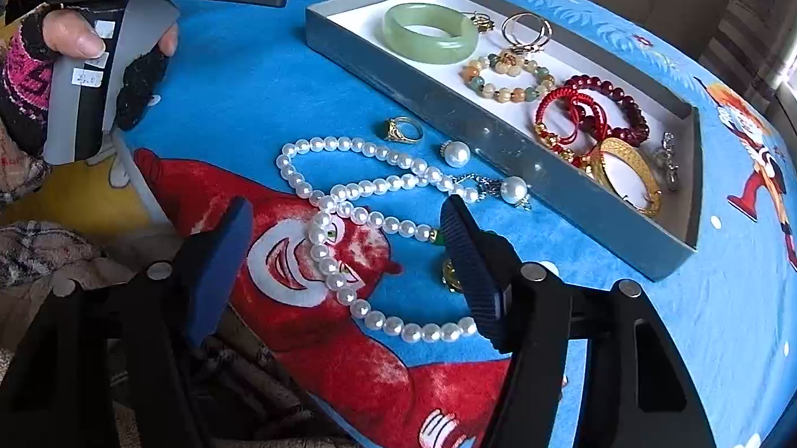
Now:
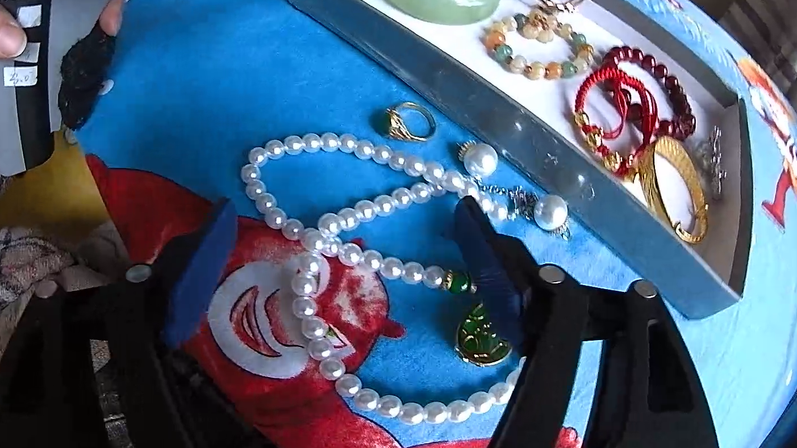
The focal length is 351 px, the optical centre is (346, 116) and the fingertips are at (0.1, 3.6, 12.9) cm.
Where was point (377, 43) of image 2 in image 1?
[379, 74]
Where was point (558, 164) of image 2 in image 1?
[520, 157]
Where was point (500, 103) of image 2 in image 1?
[476, 115]
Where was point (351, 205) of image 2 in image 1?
[356, 182]
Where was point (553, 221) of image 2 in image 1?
[516, 195]
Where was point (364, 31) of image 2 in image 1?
[368, 65]
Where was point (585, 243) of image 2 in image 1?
[546, 215]
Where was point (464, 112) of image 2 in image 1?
[446, 123]
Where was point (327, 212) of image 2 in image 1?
[338, 184]
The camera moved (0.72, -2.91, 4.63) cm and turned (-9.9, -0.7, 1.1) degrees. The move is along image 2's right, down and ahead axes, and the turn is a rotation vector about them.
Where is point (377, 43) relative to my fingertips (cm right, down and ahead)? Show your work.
Match in image 1: (379, 74)
Lens distortion: small
Corrected for the turn = (379, 74) rotated by (9.9, 0.7, -1.1) degrees = (383, 10)
Parallax in y = 10 - 43 = -33 px
Pixels from centre = 10 - 116 = -106 px
Depth = (focal length · move down - pixels from centre · move ahead) / parallax = (351 · (-2.91) - (-106) · 4.63) / (-33) = (-1021.41 - (-490.78)) / (-33) = -530.63 / (-33) = 16.1 cm
Right of the camera = (x - centre x) · depth / focal length = (377 - 346) · 16.1 / 351 = 1.4 cm
Down from the camera = (y - centre y) · depth / focal length = (43 - 116) · 16.1 / 351 = -3.3 cm
Offset = (right, down, depth) - fingertips = (1.4, -3.3, 16.1) - (0.1, 3.6, 12.9) = (1.3, -6.9, 3.2) cm
Is that point where the fingertips would close? no
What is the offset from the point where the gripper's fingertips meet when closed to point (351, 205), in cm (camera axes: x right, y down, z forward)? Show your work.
Match in image 1: (356, 182)
Lens distortion: small
Corrected for the turn = (356, 182) rotated by (9.9, 0.7, -1.1) degrees = (361, 120)
Parallax in y = 120 - 205 = -85 px
Pixels from centre = 120 - 116 = 4 px
Depth = (focal length · move down - pixels from centre · move ahead) / parallax = (351 · (-2.91) - 4 · 4.63) / (-85) = (-1021.41 - 18.52) / (-85) = -1039.93 / (-85) = 12.2 cm
Right of the camera = (x - centre x) · depth / focal length = (351 - 346) · 12.2 / 351 = 0.2 cm
Down from the camera = (y - centre y) · depth / focal length = (205 - 116) · 12.2 / 351 = 3.1 cm
Offset = (right, down, depth) - fingertips = (0.2, 3.1, 12.2) - (0.1, 3.6, 12.9) = (0.1, -0.5, -0.7) cm
Is that point where the fingertips would close? yes
